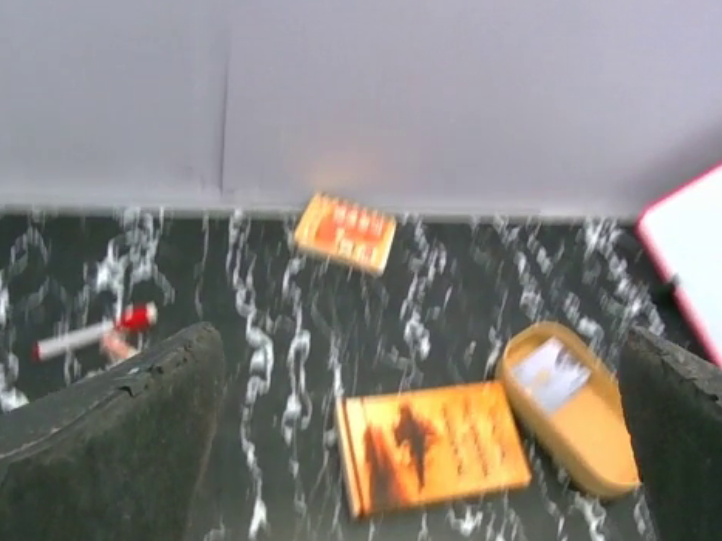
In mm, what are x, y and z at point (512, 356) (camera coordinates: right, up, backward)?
(165, -93, -713)

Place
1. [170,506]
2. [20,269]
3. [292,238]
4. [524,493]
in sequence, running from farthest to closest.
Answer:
[292,238]
[20,269]
[524,493]
[170,506]

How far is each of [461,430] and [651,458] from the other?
0.55 metres

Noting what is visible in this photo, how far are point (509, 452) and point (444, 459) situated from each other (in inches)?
2.68

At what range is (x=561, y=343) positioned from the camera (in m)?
0.73

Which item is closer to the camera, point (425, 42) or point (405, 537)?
point (405, 537)

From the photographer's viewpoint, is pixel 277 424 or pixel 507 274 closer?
pixel 277 424

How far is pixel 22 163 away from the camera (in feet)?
2.48

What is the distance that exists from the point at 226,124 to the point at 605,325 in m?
0.50

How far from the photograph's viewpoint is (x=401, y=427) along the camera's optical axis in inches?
25.60

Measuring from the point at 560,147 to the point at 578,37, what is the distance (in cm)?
16.2

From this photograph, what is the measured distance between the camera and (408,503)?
1.992ft

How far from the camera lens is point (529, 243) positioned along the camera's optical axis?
0.86 m

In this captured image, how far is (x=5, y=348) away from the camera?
65.6cm

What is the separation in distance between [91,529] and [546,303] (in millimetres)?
757

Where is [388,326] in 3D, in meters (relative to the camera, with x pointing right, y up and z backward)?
(0.033, -0.062, -0.743)

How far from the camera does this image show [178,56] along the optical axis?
2.210 feet

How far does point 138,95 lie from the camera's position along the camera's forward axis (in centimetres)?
70.4

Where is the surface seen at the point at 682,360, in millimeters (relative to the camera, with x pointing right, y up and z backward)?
(55, -16, -110)

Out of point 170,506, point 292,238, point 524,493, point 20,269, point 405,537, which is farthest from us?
point 292,238

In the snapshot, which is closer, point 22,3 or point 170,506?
point 170,506

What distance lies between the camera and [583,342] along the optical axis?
776mm

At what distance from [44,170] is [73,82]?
12.9 centimetres
